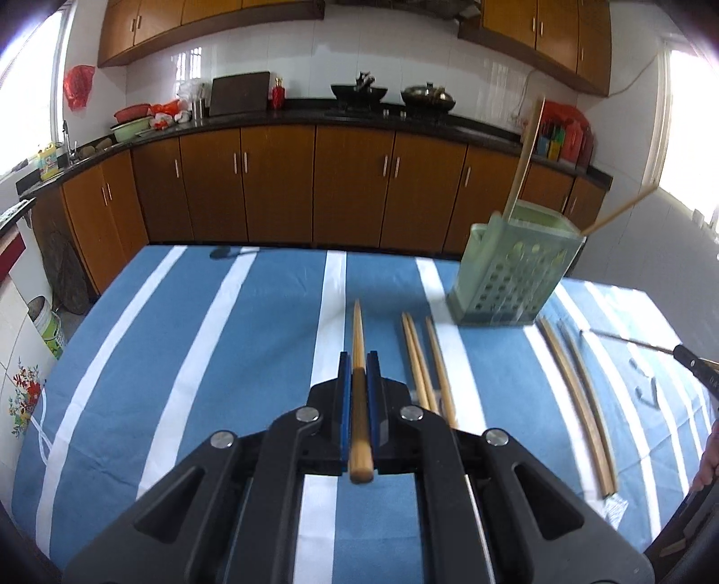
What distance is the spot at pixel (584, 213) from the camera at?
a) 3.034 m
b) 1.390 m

b) 1.390 m

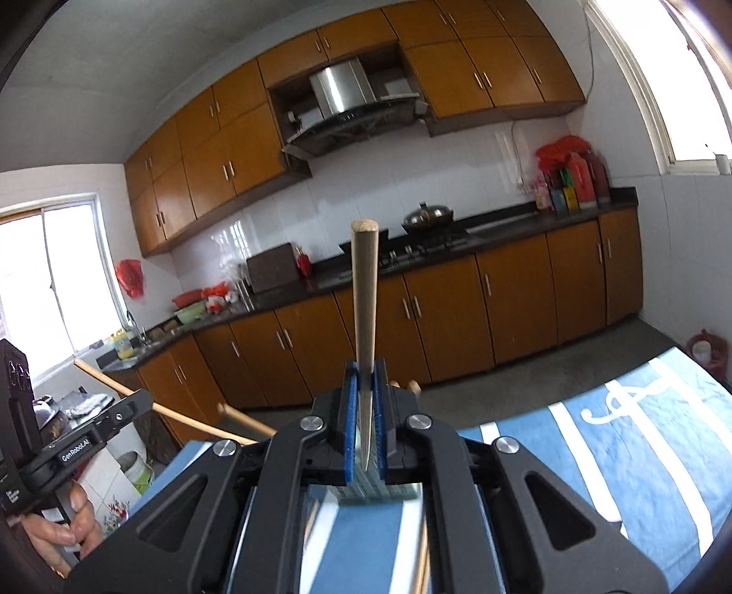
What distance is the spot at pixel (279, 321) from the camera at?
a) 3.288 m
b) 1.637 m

b) 1.637 m

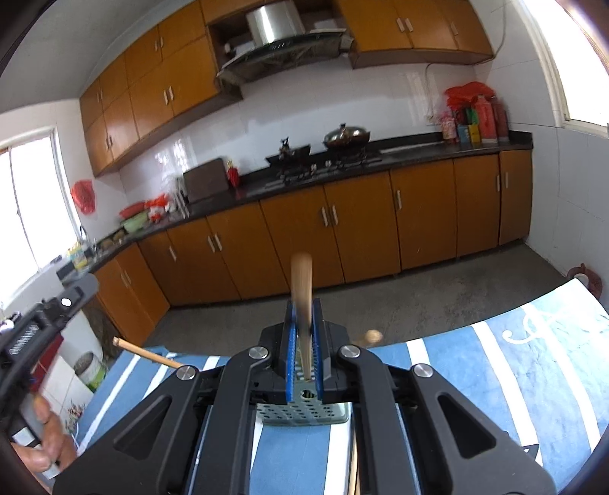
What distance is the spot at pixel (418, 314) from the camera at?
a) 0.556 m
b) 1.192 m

b) 1.192 m

